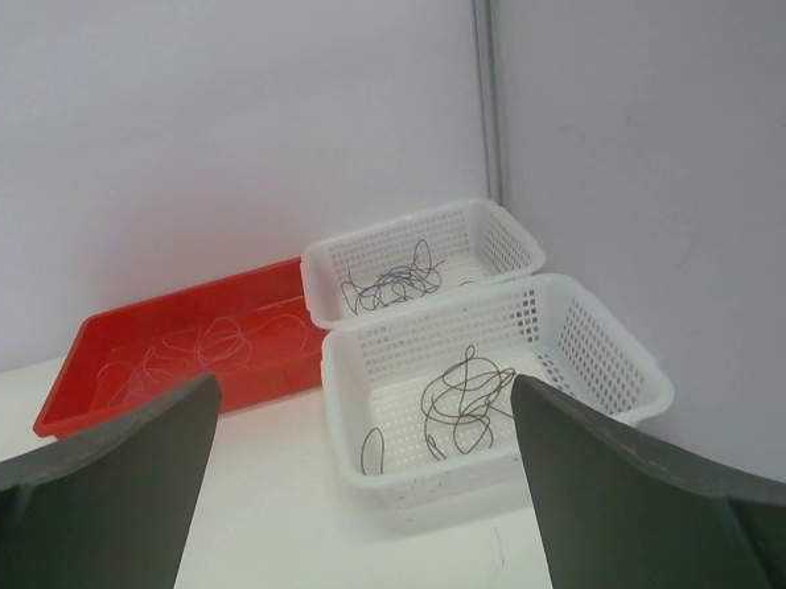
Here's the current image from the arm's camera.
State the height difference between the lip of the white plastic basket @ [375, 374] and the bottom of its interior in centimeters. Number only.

10.2

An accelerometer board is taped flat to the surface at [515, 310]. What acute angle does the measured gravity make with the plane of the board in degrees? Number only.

11

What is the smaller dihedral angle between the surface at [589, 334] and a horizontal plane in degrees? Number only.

78

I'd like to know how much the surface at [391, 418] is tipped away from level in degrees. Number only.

1

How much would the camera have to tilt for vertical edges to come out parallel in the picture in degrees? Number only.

35

